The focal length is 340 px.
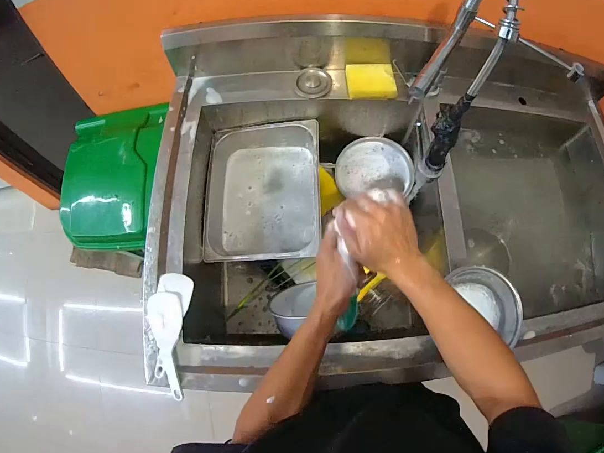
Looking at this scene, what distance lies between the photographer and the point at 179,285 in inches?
23.11

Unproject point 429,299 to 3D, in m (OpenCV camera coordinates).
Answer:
(0.159, 0.093, 0.398)

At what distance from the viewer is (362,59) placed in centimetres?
70.0

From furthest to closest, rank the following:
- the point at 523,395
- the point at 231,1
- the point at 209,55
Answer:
the point at 209,55
the point at 231,1
the point at 523,395

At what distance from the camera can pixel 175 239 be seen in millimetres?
633

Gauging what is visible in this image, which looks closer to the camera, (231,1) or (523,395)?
(523,395)

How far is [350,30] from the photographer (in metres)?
0.649

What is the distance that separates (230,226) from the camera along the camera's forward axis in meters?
0.811

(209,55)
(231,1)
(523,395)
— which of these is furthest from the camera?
(209,55)

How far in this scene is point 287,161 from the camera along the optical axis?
2.825 ft

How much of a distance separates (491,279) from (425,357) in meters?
0.189

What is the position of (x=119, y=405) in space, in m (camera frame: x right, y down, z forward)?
(-0.879, 0.809, 1.246)

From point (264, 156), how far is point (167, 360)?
0.545m

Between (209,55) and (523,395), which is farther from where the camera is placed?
(209,55)

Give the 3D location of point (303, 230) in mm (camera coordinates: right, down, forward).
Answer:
(3, 10, 821)

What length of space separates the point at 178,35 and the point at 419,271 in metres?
0.666

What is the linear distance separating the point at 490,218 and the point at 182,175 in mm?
787

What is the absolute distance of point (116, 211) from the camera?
29.90 inches

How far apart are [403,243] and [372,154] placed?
1.545 ft

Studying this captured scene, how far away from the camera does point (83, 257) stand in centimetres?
146.4

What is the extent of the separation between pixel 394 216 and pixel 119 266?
1519mm

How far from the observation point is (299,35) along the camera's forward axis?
67.0 centimetres
